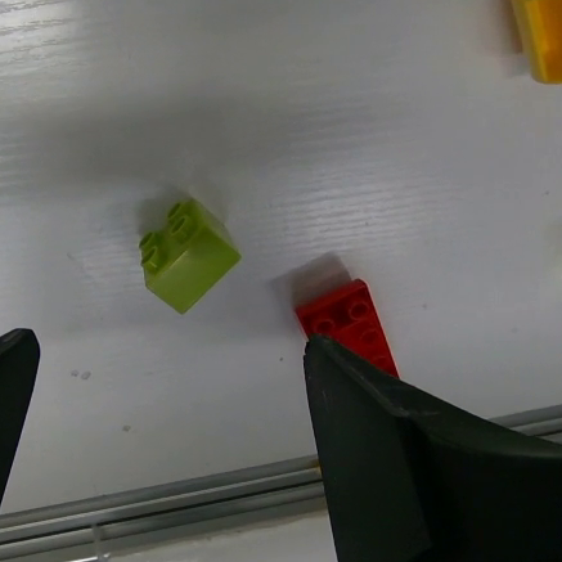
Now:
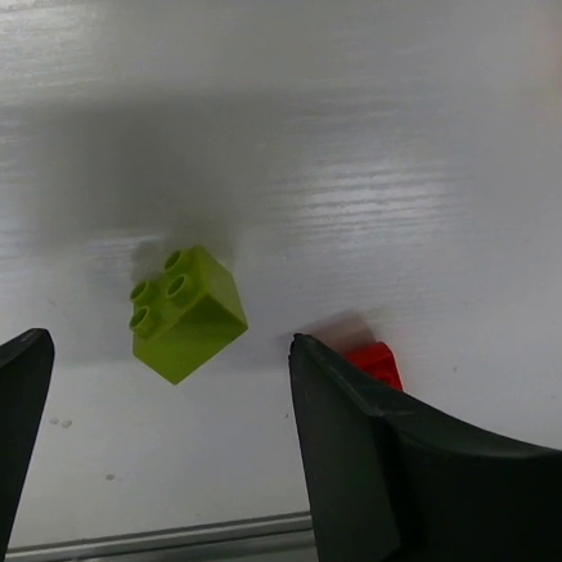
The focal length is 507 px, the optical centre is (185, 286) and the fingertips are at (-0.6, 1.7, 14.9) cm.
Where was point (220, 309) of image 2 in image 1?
[217, 240]
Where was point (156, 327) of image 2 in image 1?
[163, 263]
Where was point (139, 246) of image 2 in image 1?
[143, 204]
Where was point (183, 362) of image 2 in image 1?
[189, 290]
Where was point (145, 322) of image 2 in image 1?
[154, 259]
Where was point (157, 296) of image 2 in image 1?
[162, 241]
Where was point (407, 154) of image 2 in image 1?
[366, 134]
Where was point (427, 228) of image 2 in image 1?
[389, 185]
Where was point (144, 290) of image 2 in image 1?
[151, 238]
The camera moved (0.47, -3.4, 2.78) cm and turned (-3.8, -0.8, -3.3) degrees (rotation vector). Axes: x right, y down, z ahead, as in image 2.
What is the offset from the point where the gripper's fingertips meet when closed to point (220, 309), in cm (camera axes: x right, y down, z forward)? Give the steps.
In image 1: (217, 240)
Lens distortion: small
With the camera's turn undone = (217, 240) rotated by (3.8, 0.8, 3.3) degrees = (228, 208)
Shift in y = 208 - 309 = -101 px
Pixels from centre = 208 - 286 = -78 px
Depth = (focal length * move down - pixels from centre * move ahead) / shift = (507 * (-3.4) - (-78) * 2.78) / (-101) = (-1723.8 - (-216.84)) / (-101) = -1506.96 / (-101) = 14.9 cm
Right of the camera = (x - centre x) * depth / focal length = (220 - 185) * 14.9 / 507 = 1.0 cm
Down from the camera = (y - centre y) * depth / focal length = (309 - 286) * 14.9 / 507 = 0.7 cm
Offset = (right, down, depth) - fingertips = (1.0, 0.7, 14.9) - (-0.6, 1.7, 14.9) = (1.6, -1.0, 0.0) cm
Would the fingertips close on that exact spot? maybe
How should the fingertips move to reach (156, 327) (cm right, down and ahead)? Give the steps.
In image 1: (163, 263)
Lens distortion: small
With the camera's turn undone = (163, 263) rotated by (3.8, 0.8, 3.3) degrees = (172, 228)
Shift in y = 228 - 327 = -99 px
Pixels from centre = 228 - 286 = -58 px
Depth = (focal length * move down - pixels from centre * move ahead) / shift = (507 * (-3.4) - (-58) * 2.78) / (-99) = (-1723.8 - (-161.24)) / (-99) = -1562.56 / (-99) = 15.8 cm
Right of the camera = (x - centre x) * depth / focal length = (156 - 185) * 15.8 / 507 = -0.9 cm
Down from the camera = (y - centre y) * depth / focal length = (327 - 286) * 15.8 / 507 = 1.3 cm
Offset = (right, down, depth) - fingertips = (-0.9, 1.3, 15.8) - (-0.6, 1.7, 14.9) = (-0.3, -0.4, 0.9) cm
Would the fingertips close on that exact spot? maybe
